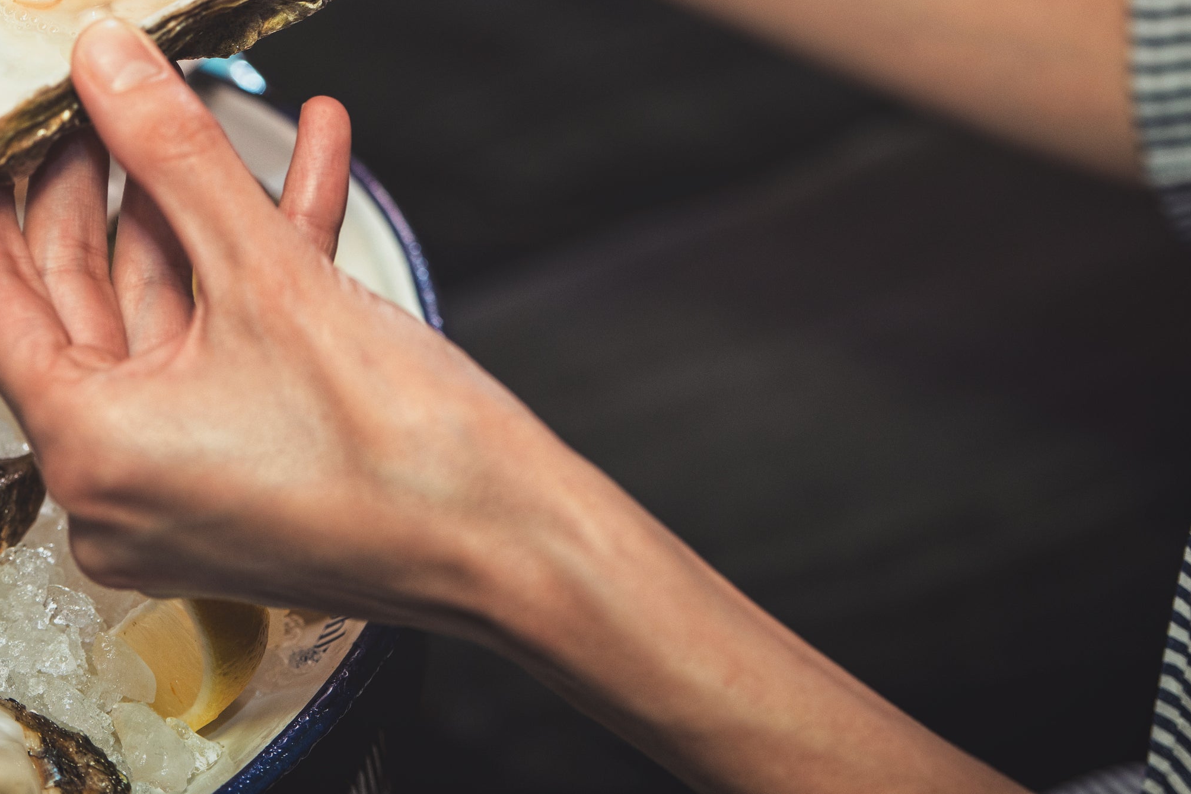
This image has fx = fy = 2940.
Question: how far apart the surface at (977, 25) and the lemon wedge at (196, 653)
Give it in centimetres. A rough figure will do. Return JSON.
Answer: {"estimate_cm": 30}

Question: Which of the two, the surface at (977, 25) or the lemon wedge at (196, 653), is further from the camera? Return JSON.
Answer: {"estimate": "surface at (977, 25)"}

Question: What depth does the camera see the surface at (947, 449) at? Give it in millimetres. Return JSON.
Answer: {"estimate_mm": 731}

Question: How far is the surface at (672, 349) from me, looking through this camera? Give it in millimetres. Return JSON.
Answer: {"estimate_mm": 749}

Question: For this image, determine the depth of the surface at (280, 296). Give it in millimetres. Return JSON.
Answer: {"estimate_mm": 456}

